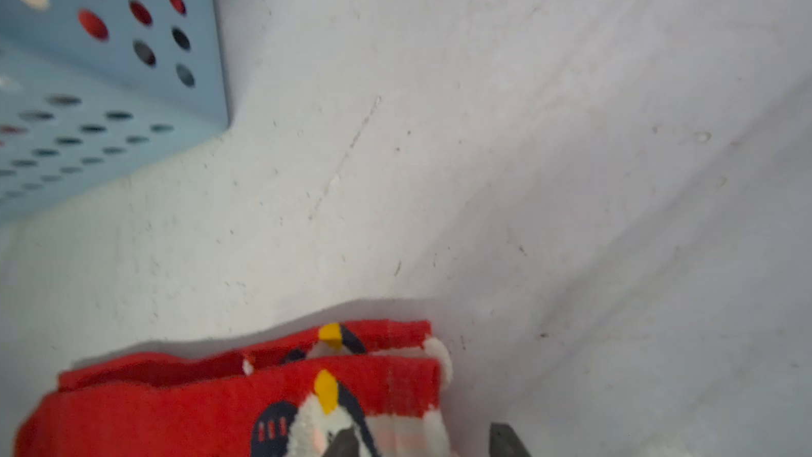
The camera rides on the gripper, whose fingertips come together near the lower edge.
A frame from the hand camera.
Looking at the image, is the blue basket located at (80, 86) situated on the gripper's left or right?
a: right
b: left
b
Along the tool's pointing axis, how far past the tip is the blue basket?
a: 5.6 cm
b: 8.8 cm
a
Self-check: in my camera frame, up or down to aim at the blue basket?
a: down
b: up
b
